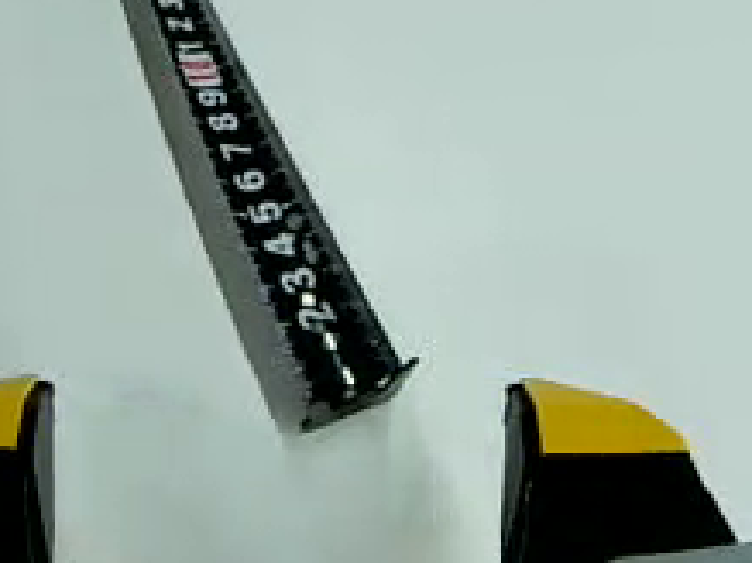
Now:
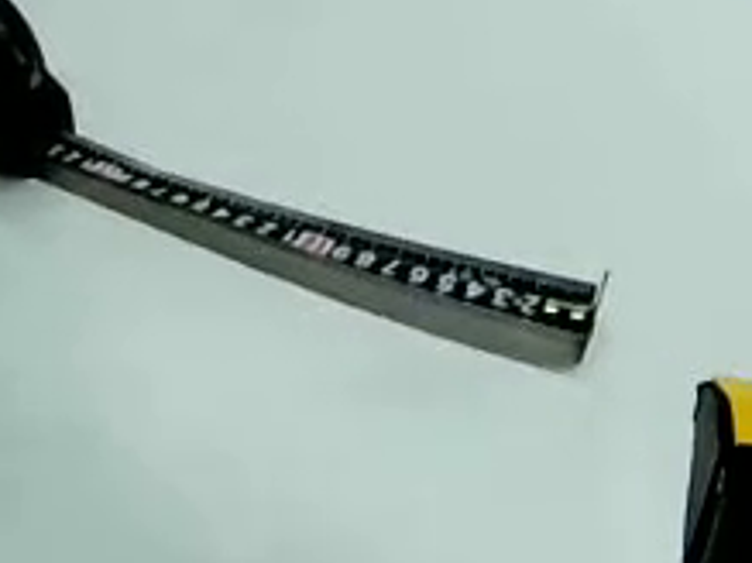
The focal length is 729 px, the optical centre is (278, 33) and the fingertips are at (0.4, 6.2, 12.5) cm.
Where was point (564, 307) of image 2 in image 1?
[343, 355]
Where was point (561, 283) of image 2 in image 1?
[369, 325]
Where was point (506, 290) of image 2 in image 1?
[311, 276]
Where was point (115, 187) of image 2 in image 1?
out of view
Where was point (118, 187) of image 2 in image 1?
out of view
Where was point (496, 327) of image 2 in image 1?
[255, 310]
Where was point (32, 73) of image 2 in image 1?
out of view
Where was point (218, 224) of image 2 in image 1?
out of view
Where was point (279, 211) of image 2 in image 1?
[210, 17]
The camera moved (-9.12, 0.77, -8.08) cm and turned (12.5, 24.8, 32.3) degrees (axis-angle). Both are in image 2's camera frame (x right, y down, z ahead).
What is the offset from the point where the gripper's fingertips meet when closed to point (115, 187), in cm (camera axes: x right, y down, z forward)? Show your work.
Same point in image 1: out of view, so can't triangulate
Depth by eye ≈ 28.5 cm
Right of the camera ≈ -6.6 cm
Down from the camera ≈ 6.2 cm
From the fingertips = (right, down, depth) − fingertips = (-6.6, 6.2, 28.5) − (0.4, 6.2, 12.5) = (-7.0, 0.0, 16.0) cm
Would closing now pinch that exact spot? no
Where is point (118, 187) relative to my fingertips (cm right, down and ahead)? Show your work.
Same point in image 1: out of view, so can't triangulate
Depth by eye ≈ 28.4 cm
Right of the camera ≈ -6.5 cm
Down from the camera ≈ 6.2 cm
From the fingertips = (right, down, depth) − fingertips = (-6.5, 6.2, 28.4) − (0.4, 6.2, 12.5) = (-6.9, 0.0, 15.9) cm
Would closing now pinch that exact spot? no
